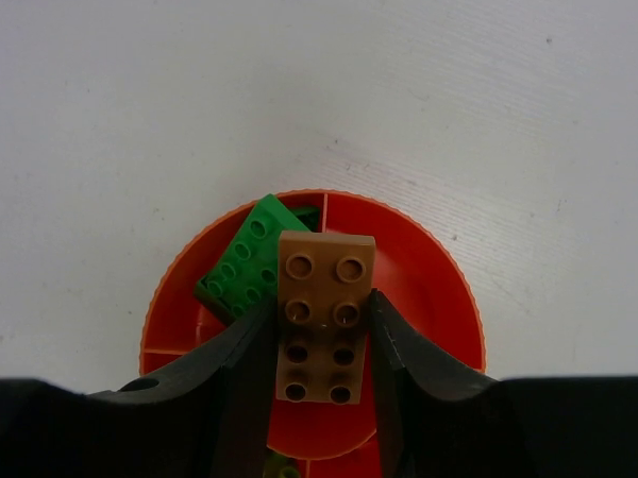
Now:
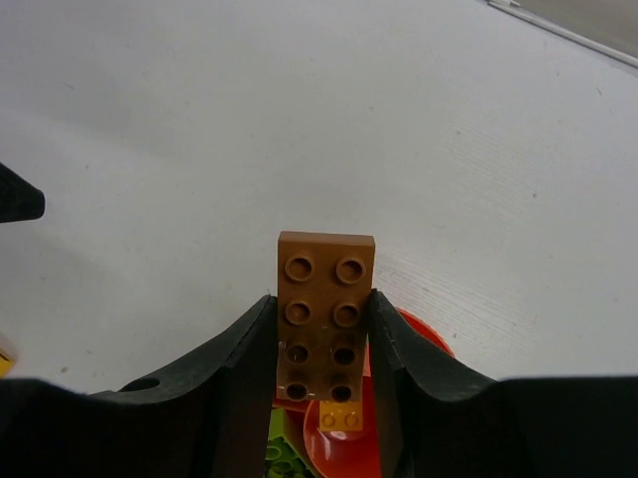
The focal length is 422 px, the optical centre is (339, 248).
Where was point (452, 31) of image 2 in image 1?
out of view
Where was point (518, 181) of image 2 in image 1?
[525, 23]
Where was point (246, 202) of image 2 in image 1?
[161, 95]
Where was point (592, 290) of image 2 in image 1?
[634, 160]
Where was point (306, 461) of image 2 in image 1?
hidden
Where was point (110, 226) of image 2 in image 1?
out of view
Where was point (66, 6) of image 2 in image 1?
out of view
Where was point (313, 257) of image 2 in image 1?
moved
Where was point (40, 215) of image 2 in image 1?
moved
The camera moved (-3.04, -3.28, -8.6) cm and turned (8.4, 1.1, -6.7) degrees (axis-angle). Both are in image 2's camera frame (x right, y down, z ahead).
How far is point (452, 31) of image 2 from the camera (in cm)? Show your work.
Match in image 1: out of view, so can't triangulate
Estimated depth ≈ 42.2 cm
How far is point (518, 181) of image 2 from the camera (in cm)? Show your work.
Match in image 1: (525, 23)
Lens distortion: small
Corrected for the turn = (525, 23) rotated by (-8.4, -1.1, 6.7) degrees = (525, 119)
Parallax in y = 119 − 181 = -62 px
Pixels from centre = 119 − 248 = -129 px
Depth = (focal length × move down − pixels from centre × move ahead) / parallax = (422 × (-3.28) − (-129) × (-8.6)) / (-62) = (-1384.16 − 1109.4) / (-62) = -2493.56 / (-62) = 40.2 cm
